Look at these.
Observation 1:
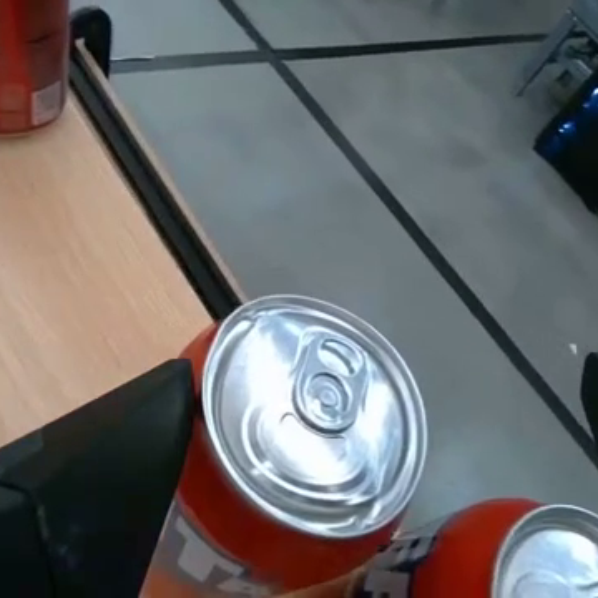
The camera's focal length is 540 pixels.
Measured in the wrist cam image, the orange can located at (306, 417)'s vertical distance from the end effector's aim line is 0.2 inches down.
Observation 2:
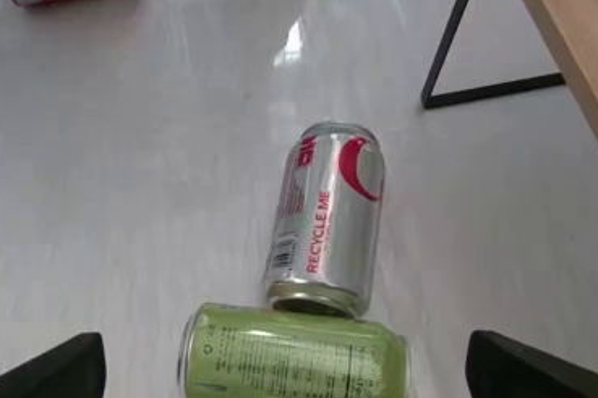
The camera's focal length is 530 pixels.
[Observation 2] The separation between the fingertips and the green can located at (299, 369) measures 6.6 inches.
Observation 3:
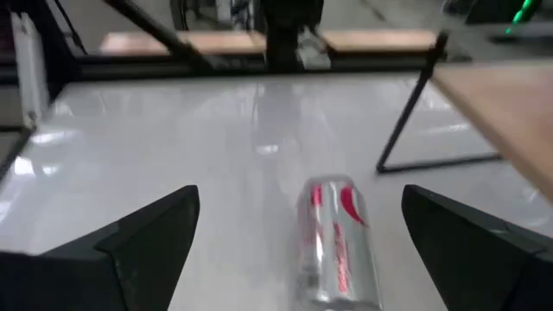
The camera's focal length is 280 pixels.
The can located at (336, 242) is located 5.1 inches from the end effector's fingertips.
